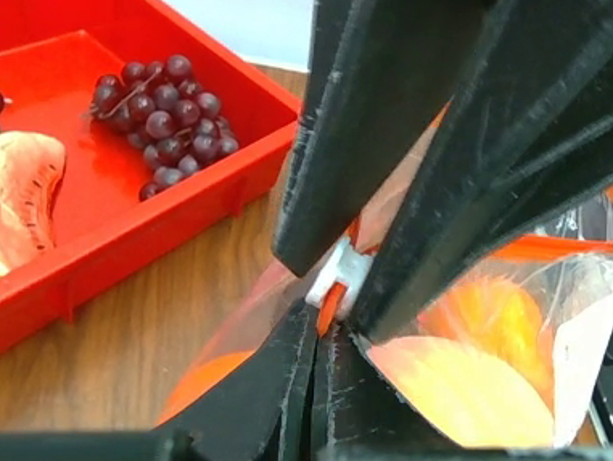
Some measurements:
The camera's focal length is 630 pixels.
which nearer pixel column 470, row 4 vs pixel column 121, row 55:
Pixel column 470, row 4.
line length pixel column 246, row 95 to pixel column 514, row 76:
16.6 inches.
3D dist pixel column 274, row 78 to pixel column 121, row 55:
5.9 inches.
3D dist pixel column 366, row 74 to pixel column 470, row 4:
1.2 inches.
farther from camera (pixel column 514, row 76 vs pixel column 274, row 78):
Pixel column 274, row 78.
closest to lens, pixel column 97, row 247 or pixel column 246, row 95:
Pixel column 97, row 247.
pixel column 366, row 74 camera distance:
4.3 inches.
